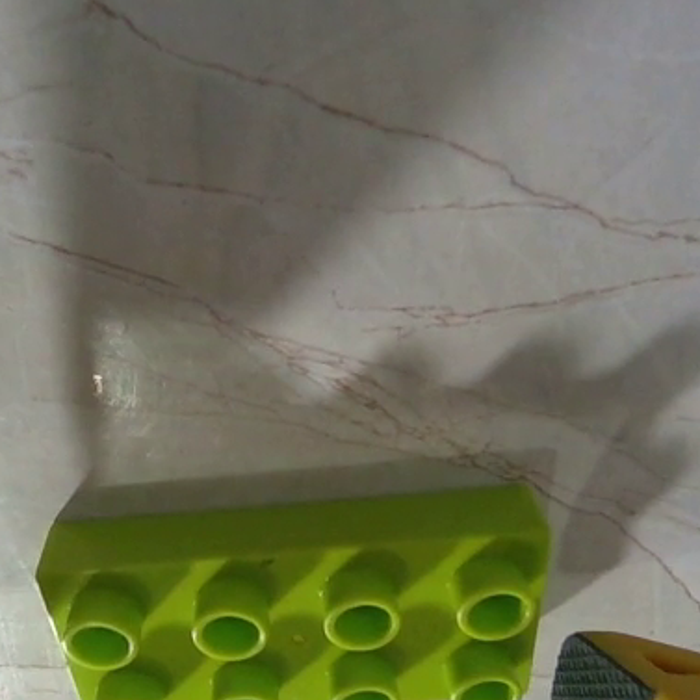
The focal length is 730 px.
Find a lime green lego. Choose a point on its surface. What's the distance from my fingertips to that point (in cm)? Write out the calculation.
Where the fingertips would meet: at (268, 675), depth: about 9.3 cm
Lime green lego: at (359, 609), depth: about 9.1 cm
Forward = object depth - fingertip depth = 9.1 - 9.3 = -0.2 cm
Right of the fingertips: about 1.1 cm
Down from the fingertips: about -0.9 cm
Total distance = sqrt(forward^2 + right^2 + down^2) = sqrt((-0.2)^2 + 1.1^2 + (-0.9)^2) = 1.4 cm
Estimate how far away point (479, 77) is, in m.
0.069
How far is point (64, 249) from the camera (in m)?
0.077
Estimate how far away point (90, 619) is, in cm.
8.8
